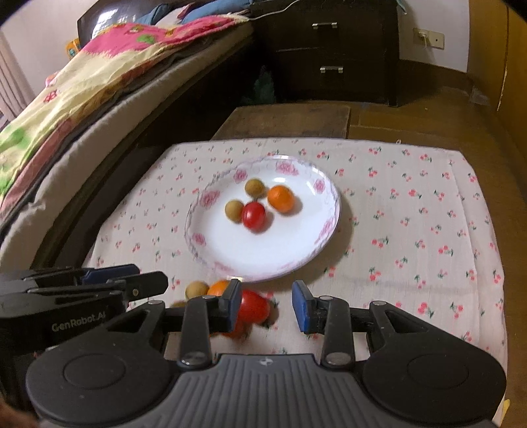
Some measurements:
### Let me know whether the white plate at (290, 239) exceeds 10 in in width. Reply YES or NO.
NO

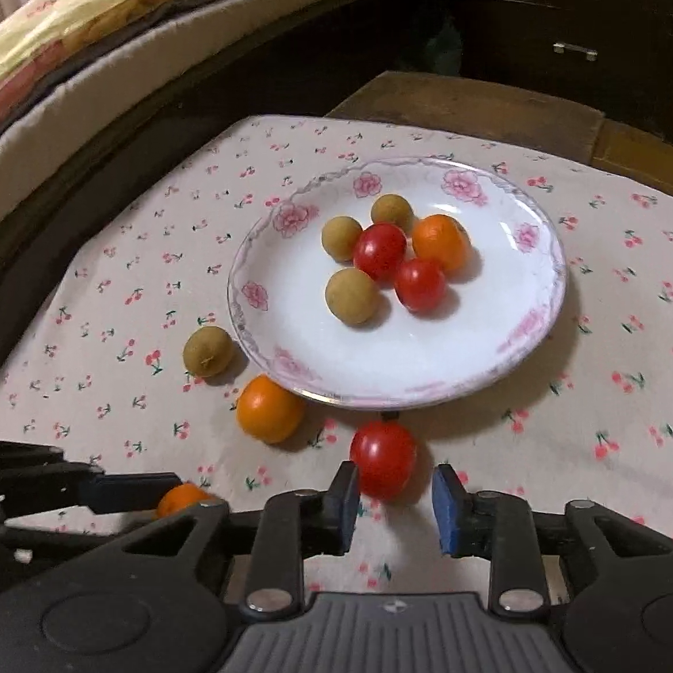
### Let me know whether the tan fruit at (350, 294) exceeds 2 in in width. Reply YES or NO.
NO

